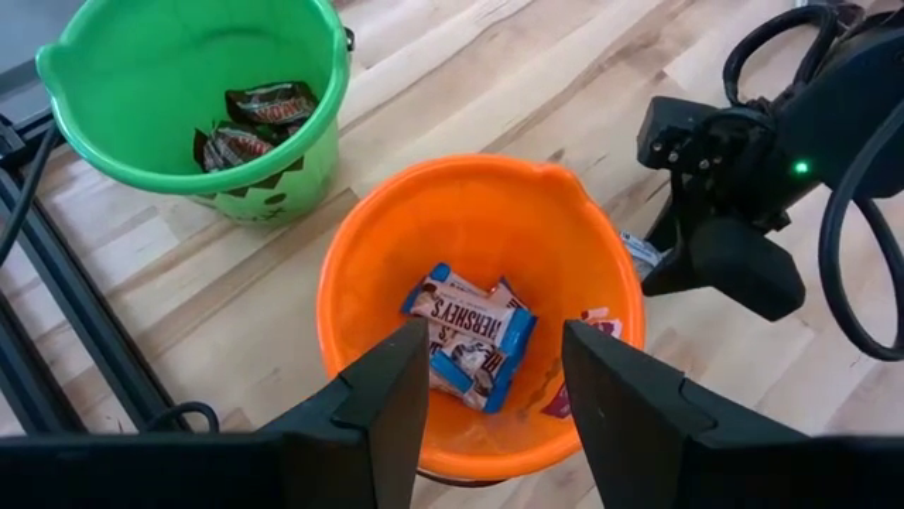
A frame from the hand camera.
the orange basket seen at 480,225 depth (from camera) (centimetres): 30.8
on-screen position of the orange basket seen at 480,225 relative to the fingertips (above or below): above
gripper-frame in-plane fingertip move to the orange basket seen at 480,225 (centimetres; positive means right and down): [0.6, 2.9]
